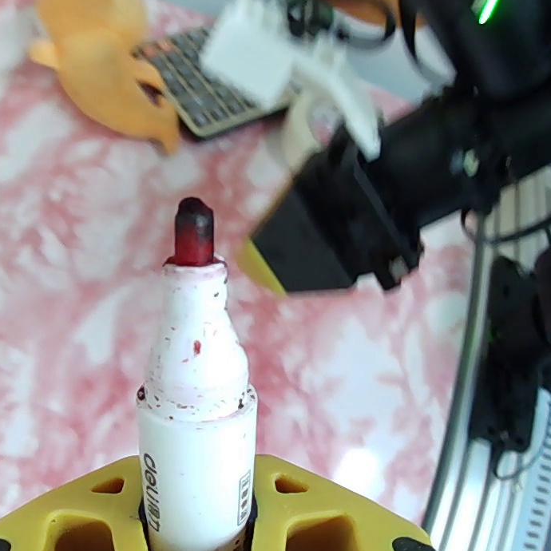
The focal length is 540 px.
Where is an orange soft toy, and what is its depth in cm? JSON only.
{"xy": [93, 13], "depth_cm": 47.4}
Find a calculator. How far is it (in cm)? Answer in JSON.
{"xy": [210, 109], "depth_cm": 50.6}
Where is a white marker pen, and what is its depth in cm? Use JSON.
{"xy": [196, 399], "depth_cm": 6.0}
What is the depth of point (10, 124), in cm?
48.0
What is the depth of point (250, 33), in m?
0.232
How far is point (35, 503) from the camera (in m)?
0.070
